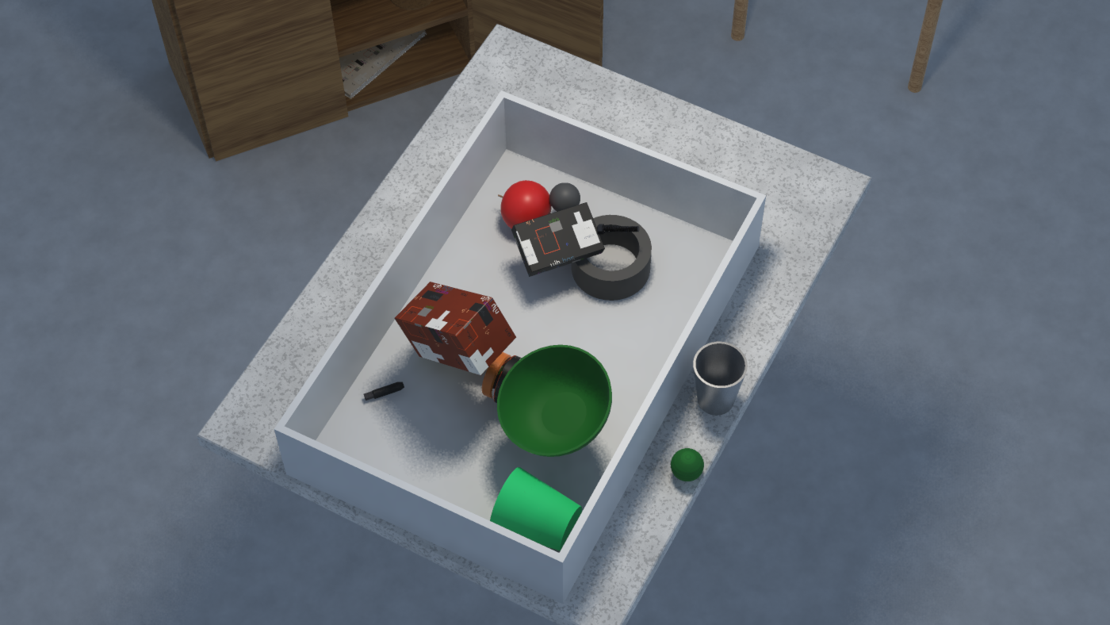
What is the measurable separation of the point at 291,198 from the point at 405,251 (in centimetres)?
127.6

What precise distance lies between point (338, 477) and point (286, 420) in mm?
97

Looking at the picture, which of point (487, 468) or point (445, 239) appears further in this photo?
point (445, 239)

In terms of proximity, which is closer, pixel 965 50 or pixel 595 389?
pixel 595 389

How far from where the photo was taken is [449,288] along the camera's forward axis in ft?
7.906

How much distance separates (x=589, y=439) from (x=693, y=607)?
1.008 metres

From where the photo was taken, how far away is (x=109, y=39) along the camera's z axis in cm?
394.5

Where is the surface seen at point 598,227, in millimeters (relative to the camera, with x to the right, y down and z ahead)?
(58, -114, 2538)

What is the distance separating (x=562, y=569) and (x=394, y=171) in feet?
2.346

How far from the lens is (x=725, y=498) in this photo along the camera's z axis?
3361 mm

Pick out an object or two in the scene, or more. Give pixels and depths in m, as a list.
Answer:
- cup (718, 376): 2.490 m
- bowl (554, 400): 2.413 m

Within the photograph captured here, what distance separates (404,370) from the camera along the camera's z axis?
99.18 inches

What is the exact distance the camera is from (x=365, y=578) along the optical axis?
3283 millimetres

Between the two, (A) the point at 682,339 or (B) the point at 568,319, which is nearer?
(A) the point at 682,339

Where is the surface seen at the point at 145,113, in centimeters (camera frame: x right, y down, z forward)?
(-83.0, -40.3, 383.8)

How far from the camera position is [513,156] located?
270.9cm

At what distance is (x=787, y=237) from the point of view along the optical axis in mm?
2633

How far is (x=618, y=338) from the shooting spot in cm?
254.3
